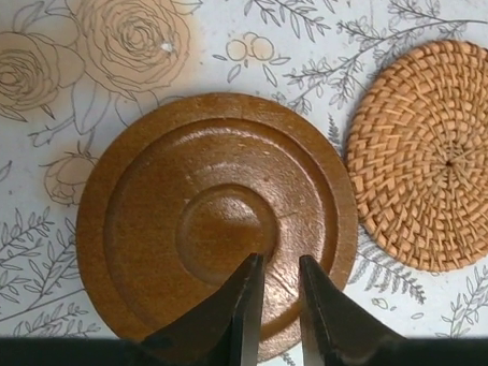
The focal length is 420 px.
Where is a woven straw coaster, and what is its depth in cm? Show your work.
Pixel: (443, 145)
Edge pixels: (418, 47), (469, 263)
Size in pixels = √((469 − 418)² + (263 − 47)²) = 222 px
Actual size ≈ 10.5 cm
Distance from the camera = focal length × actual size / size in pixels = 420 × 10.5 / 222 = 19.9 cm
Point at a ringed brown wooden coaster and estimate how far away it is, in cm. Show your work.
Pixel: (220, 177)
Edge pixels: (81, 200), (355, 243)
Size in pixels = √((355 − 81)² + (243 − 200)²) = 277 px
Actual size ≈ 10.7 cm
Distance from the camera = focal length × actual size / size in pixels = 420 × 10.7 / 277 = 16.2 cm
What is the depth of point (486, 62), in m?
0.192
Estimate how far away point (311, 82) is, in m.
0.174
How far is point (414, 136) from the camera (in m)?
0.186
